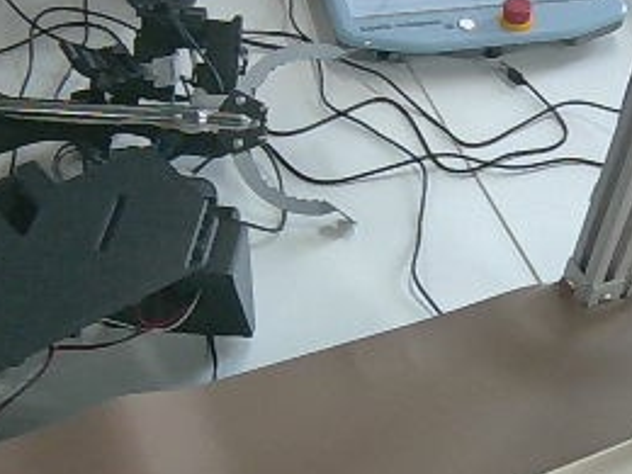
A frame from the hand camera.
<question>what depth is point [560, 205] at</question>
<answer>38.9 inches.</answer>
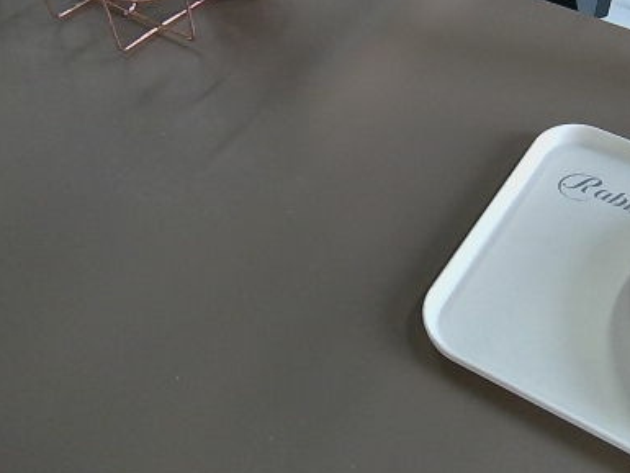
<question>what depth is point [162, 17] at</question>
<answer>27.2 inches.</answer>
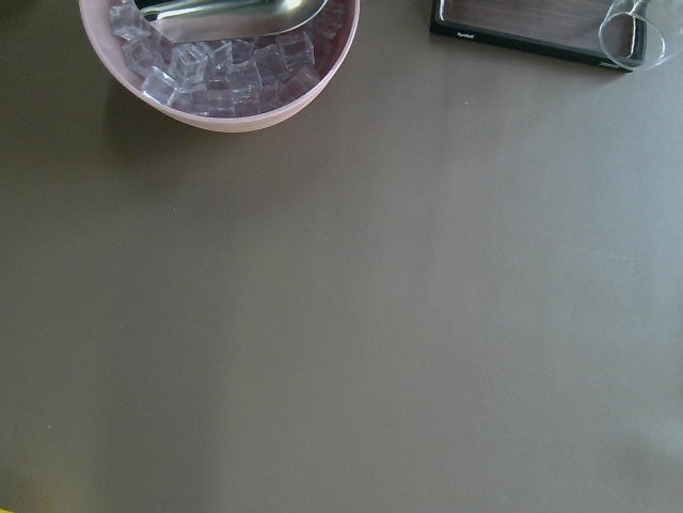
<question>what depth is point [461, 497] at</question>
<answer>16.7 inches.</answer>
